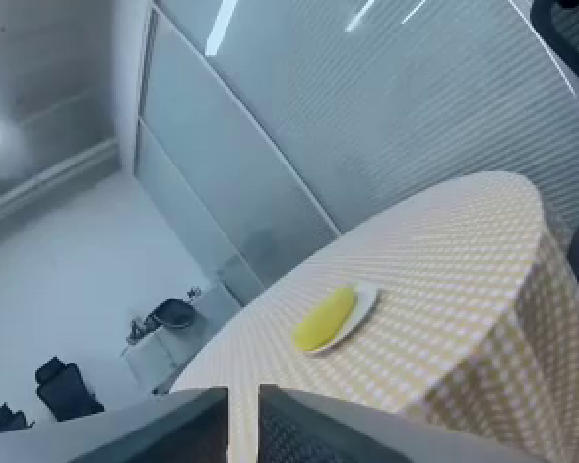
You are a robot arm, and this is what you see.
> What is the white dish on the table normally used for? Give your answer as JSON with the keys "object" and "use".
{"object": "plate", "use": "holding or serving food"}
> what's the real distance the spot at pixel <67, 272> to the plate @ <365, 310>
Use metres.
Close to 3.11m.
> Range to the plate @ <365, 310> in metres?
The plate @ <365, 310> sits about 0.45m away.
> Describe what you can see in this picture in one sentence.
A tilted view of a room shows a yellow, corn-like object on a white plate on a table with a yellow and white checked tablecloth, with glass partitions and office chairs in the background.
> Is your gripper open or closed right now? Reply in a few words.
Nearly closed, with a small gap
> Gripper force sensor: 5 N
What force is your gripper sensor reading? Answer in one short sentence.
The gripper force sensor reads 5 N.
